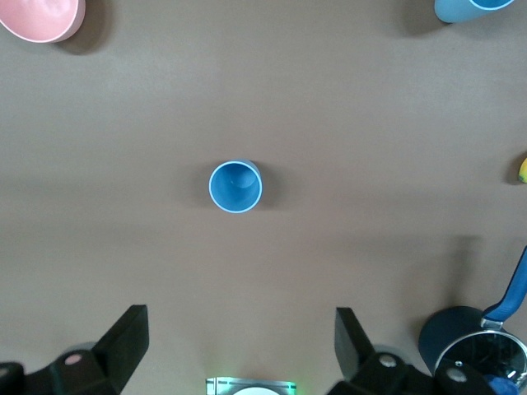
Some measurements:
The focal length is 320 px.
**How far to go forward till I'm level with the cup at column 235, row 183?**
roughly 42.0 centimetres

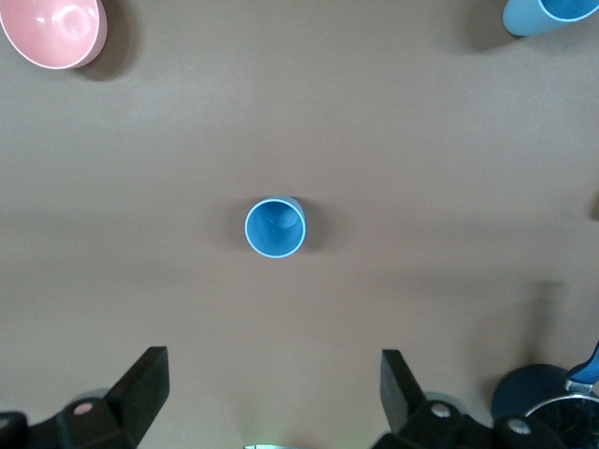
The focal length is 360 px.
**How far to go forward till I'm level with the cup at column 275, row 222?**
roughly 41.4 centimetres

